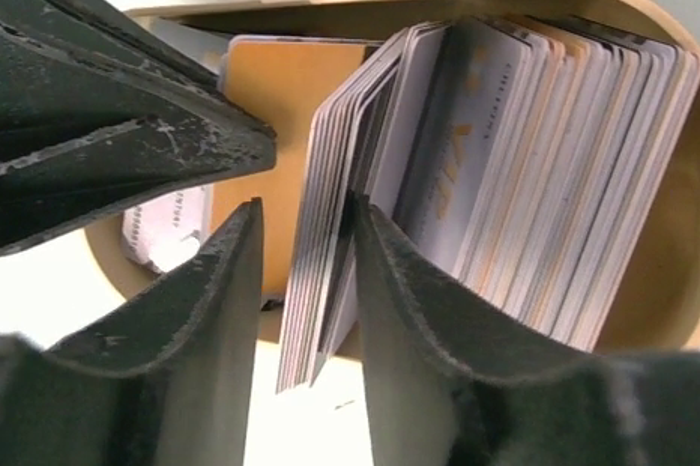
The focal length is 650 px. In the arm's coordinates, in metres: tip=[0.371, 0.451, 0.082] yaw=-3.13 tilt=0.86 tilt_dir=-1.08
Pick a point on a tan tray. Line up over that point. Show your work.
Tan tray: at (669, 290)
Where the gripper would land: (308, 214)
Error right in the picture ≈ 0.075 m
Error up in the picture ≈ -0.014 m
Picture right, in the arm's axes = (cos(yaw), sin(yaw)) = (cos(-3.13), sin(-3.13)) = (-1.000, -0.012)
Picture up, in the arm's axes = (-sin(yaw), cos(yaw)) = (0.012, -1.000)
Move = error right × picture right + error up × picture up = 0.075 × (-1.000, -0.012) + (-0.014) × (0.012, -1.000) = (-0.075, 0.013) m
Goal = tip + move = (0.371, 0.451) + (-0.075, 0.013) = (0.296, 0.464) m
Distance to move = √((-0.075)² + 0.013²) = 0.076 m
Lined up before moving (within 0.02 m)? 0.076 ≥ 0.02, so no
